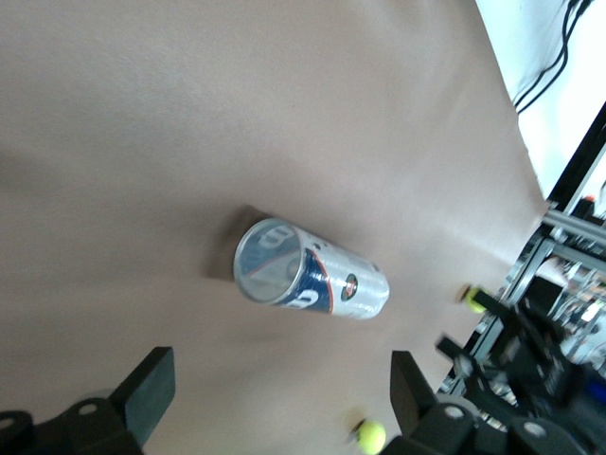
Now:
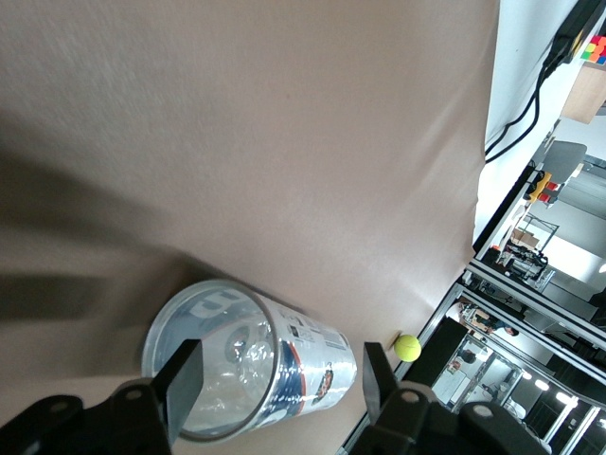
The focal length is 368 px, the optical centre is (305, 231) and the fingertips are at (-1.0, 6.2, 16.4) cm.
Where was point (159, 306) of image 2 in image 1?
[239, 239]
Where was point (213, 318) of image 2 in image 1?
[274, 249]
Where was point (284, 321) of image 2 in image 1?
[309, 240]
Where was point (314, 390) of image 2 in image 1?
[339, 290]
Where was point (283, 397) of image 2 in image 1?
[309, 291]
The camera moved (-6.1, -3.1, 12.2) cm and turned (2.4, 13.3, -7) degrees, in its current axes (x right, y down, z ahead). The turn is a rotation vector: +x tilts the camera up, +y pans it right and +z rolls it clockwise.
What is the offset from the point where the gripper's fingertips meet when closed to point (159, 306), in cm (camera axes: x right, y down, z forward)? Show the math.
Match in image 1: (239, 239)
Lens distortion: small
Corrected for the turn = (239, 239) rotated by (-2.4, -13.3, 7) degrees = (144, 241)
Parallax in y = 241 − 306 = -65 px
Pixels from centre = 241 − 231 = 10 px
Depth = (focal length × move down − pixels from centre × move ahead) ÷ parallax = (368 × (-3.1) − 10 × 12.2) ÷ (-65) = (-1140.8 − 122) ÷ (-65) = -1262.8 ÷ (-65) = 19.4 cm
Right of the camera = (x − centre x) × depth ÷ focal length = (159 − 305) × 19.4 ÷ 368 = -7.7 cm
Down from the camera = (y − centre y) × depth ÷ focal length = (306 − 231) × 19.4 ÷ 368 = 4.0 cm
From the fingertips = (right, down, depth) − fingertips = (-7.7, 4.0, 19.4) − (-1.0, 6.2, 16.4) = (-6.7, -2.2, 3.0) cm
If I closed now, would that point be between the fingertips? no
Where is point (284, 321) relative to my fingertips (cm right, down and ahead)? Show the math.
Match in image 1: (309, 240)
Lens distortion: small
Corrected for the turn = (309, 240) rotated by (-2.4, -13.3, 7) degrees = (220, 251)
Parallax in y = 251 − 321 = -70 px
Pixels from centre = 251 − 231 = 20 px
Depth = (focal length × move down − pixels from centre × move ahead) ÷ parallax = (368 × (-3.1) − 20 × 12.2) ÷ (-70) = (-1140.8 − 244) ÷ (-70) = -1384.8 ÷ (-70) = 19.8 cm
Right of the camera = (x − centre x) × depth ÷ focal length = (284 − 305) × 19.8 ÷ 368 = -1.1 cm
Down from the camera = (y − centre y) × depth ÷ focal length = (321 − 231) × 19.8 ÷ 368 = 4.8 cm
From the fingertips = (right, down, depth) − fingertips = (-1.1, 4.8, 19.8) − (-1.0, 6.2, 16.4) = (-0.1, -1.4, 3.4) cm
If I closed now, would that point be between the fingertips? no
